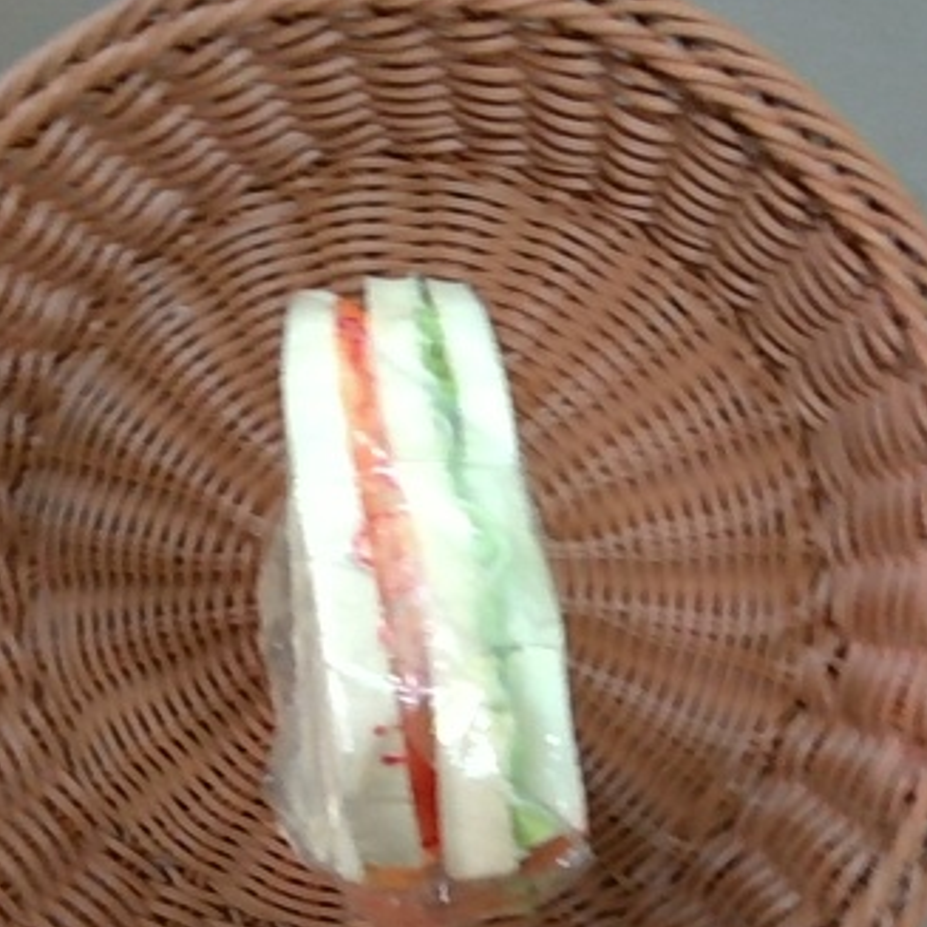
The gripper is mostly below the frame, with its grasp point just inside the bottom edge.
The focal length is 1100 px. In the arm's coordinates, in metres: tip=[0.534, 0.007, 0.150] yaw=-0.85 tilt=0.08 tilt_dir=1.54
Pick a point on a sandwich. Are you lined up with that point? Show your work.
Sandwich: at (420, 616)
Going straight down, the gripper lands at: (414, 843)
Offset right in the image ≈ -0.002 m
Offset up in the image ≈ 0.036 m
Image right, in the arm's axes = (cos(yaw), sin(yaw)) = (cos(-0.85), sin(-0.85)) = (0.660, -0.751)
Image up, in the arm's axes = (-sin(yaw), cos(yaw)) = (0.751, 0.660)
Move = offset right · image right + offset up · image up = -0.002 · (0.660, -0.751) + 0.036 · (0.751, 0.660) = (0.026, 0.025) m
Target = tip + move = (0.534, 0.007) + (0.026, 0.025) = (0.560, 0.032) m
Length of the move = √(0.026² + 0.025²) = 0.036 m
Lined up (within 0.02 m)? 0.036 ≥ 0.02, so no
